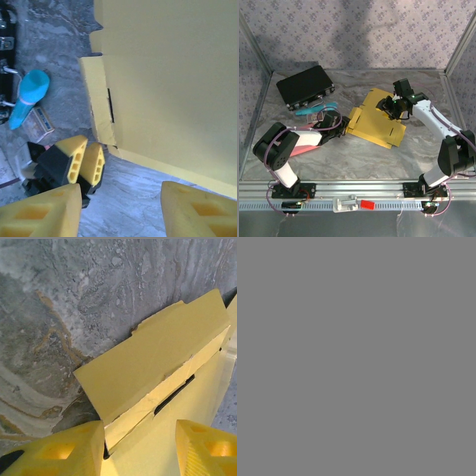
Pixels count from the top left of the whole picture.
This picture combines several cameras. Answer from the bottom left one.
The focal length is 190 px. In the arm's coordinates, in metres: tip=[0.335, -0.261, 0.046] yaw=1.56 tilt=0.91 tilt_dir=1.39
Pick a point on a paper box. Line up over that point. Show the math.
Paper box: pixel (163, 363)
Where the gripper would land: (121, 418)
Gap right in the picture ~ 0.037 m
Gap up in the picture ~ 0.014 m
Picture right, in the arm's axes = (cos(yaw), sin(yaw)) = (cos(1.56), sin(1.56)) = (0.011, 1.000)
Picture up, in the arm's axes = (-sin(yaw), cos(yaw)) = (-1.000, 0.011)
Move = gap right * picture right + gap up * picture up = 0.037 * (0.011, 1.000) + 0.014 * (-1.000, 0.011) = (-0.014, 0.037) m
Target = tip + move = (0.335, -0.261) + (-0.014, 0.037) = (0.321, -0.224) m
Length of the move = sqrt((-0.014)**2 + 0.037**2) = 0.040 m
Lined up to begin with (within 0.02 m)? 0.040 >= 0.02, so no
